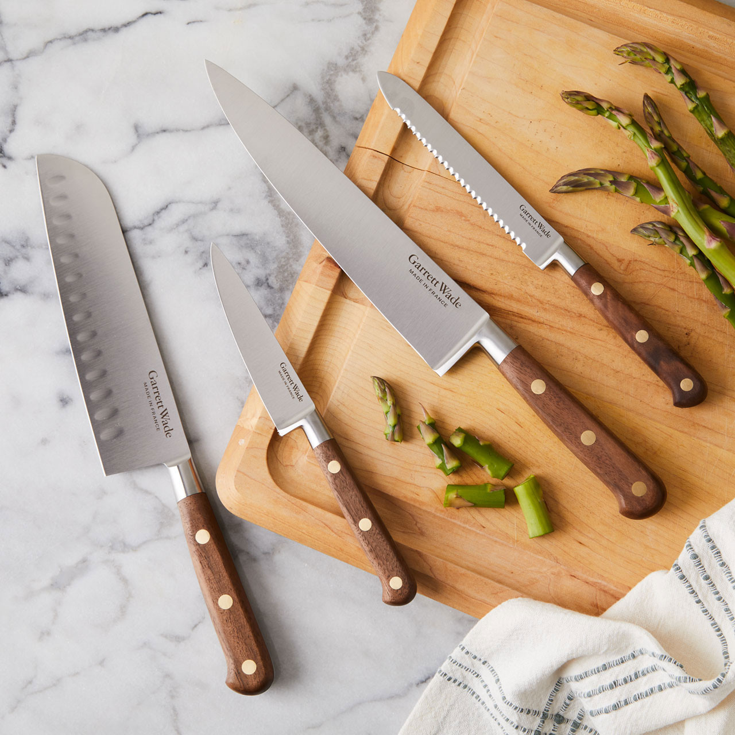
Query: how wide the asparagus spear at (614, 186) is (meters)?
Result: 0.01 m
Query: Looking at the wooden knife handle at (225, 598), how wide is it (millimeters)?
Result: 21 mm
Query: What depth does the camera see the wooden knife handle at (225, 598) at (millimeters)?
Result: 381 mm
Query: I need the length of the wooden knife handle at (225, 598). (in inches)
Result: 4 in
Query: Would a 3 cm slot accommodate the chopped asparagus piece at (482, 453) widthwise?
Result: Yes
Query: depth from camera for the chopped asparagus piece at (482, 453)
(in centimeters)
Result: 38 cm
